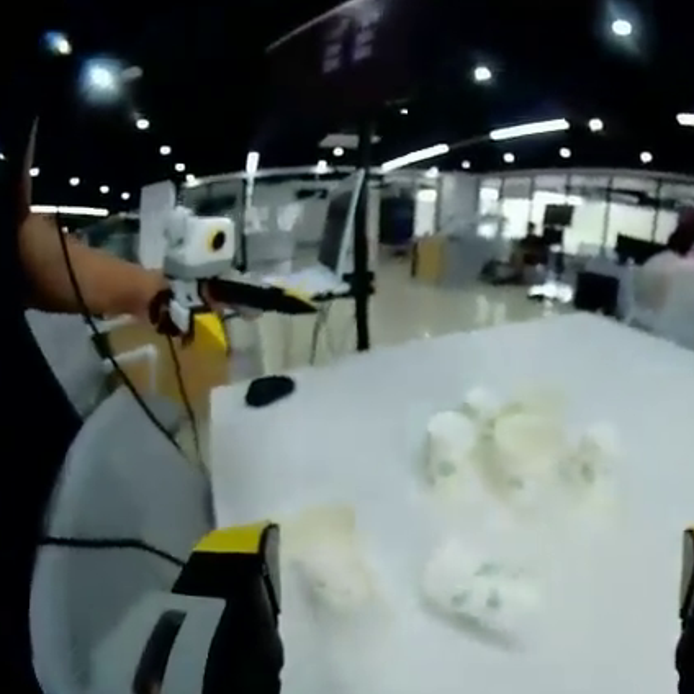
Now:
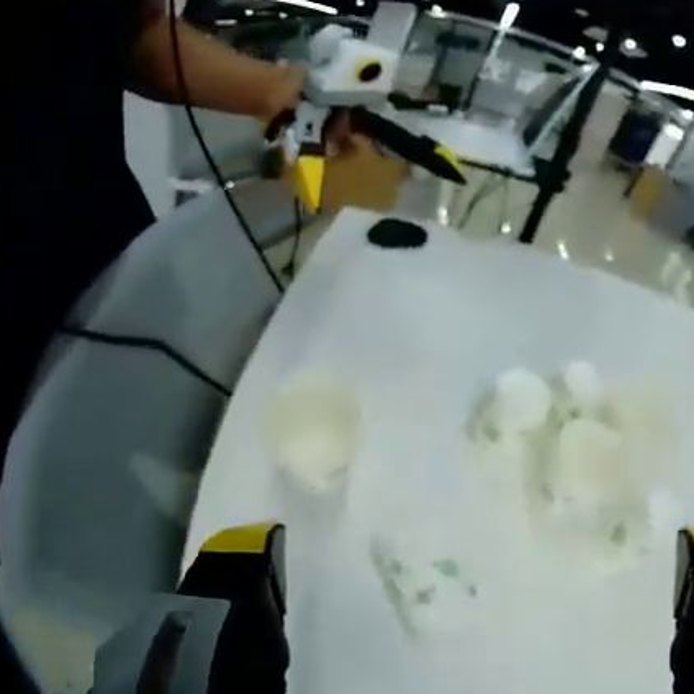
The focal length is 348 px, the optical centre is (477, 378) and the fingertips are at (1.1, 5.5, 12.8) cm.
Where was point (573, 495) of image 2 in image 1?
[532, 470]
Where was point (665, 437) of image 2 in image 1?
[566, 399]
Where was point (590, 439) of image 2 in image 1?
[517, 427]
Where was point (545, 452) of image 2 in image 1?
[491, 457]
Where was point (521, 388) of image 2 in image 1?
[447, 425]
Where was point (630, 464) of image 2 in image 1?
[557, 426]
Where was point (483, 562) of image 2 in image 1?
[509, 553]
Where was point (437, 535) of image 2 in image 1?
[462, 555]
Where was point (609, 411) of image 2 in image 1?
[517, 405]
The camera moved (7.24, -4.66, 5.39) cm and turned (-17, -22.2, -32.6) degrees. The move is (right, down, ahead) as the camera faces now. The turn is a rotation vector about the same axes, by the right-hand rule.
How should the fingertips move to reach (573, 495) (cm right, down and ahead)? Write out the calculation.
Match in image 1: (532, 470)
Lens distortion: too large to triangulate
Depth ≈ 26.8 cm
Right of the camera ≈ 7.9 cm
Down from the camera ≈ 9.6 cm
From the fingertips = (right, down, depth) - fingertips = (7.9, 9.6, 26.8) - (1.1, 5.5, 12.8) = (6.8, 4.1, 14.0) cm
Between the fingers? no
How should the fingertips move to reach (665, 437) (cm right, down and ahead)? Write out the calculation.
Match in image 1: (566, 399)
Lens distortion: too large to triangulate
Depth ≈ 31.6 cm
Right of the camera ≈ 19.2 cm
Down from the camera ≈ 6.1 cm
From the fingertips = (right, down, depth) - fingertips = (19.2, 6.1, 31.6) - (1.1, 5.5, 12.8) = (18.1, 0.6, 18.8) cm
Between the fingers? no
